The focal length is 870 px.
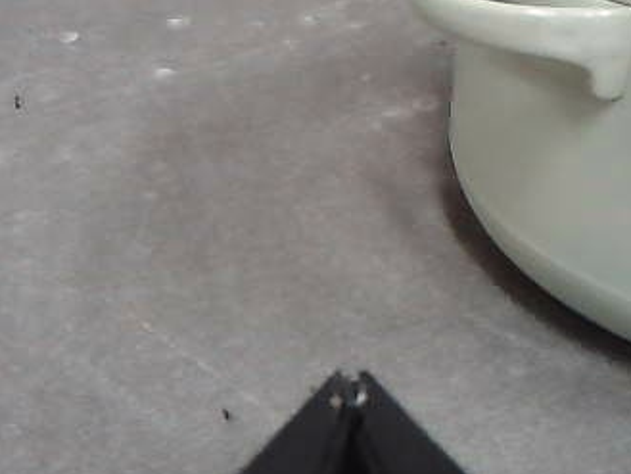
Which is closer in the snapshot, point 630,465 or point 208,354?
point 630,465

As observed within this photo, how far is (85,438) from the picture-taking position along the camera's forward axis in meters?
0.271

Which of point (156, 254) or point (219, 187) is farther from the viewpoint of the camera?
point (219, 187)

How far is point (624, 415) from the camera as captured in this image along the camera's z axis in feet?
0.865

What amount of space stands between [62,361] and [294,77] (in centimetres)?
22.5

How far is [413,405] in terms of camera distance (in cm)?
27.3

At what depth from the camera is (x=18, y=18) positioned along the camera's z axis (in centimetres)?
55.9

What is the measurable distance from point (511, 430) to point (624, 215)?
0.074 m

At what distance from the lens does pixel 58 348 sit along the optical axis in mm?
306

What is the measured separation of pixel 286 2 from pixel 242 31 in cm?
5.0

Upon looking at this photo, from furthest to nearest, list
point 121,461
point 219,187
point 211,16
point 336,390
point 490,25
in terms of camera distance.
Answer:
point 211,16 → point 219,187 → point 121,461 → point 490,25 → point 336,390

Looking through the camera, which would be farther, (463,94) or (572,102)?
(463,94)

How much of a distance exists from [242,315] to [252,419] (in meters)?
0.050

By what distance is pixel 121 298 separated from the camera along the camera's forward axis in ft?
1.069

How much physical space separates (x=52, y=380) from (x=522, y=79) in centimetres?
17.9

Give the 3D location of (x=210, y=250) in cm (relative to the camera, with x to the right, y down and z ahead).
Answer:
(-4.2, 0.5, 34.6)

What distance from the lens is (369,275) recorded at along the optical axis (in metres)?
0.327

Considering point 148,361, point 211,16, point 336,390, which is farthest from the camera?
point 211,16

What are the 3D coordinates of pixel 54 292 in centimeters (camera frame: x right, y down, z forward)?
(-9.8, 2.1, 33.1)

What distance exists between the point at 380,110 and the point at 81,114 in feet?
0.498

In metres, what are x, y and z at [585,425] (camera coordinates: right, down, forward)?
(0.082, 0.057, 0.261)

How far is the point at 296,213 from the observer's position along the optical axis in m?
0.364

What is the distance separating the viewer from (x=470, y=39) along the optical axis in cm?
22.1
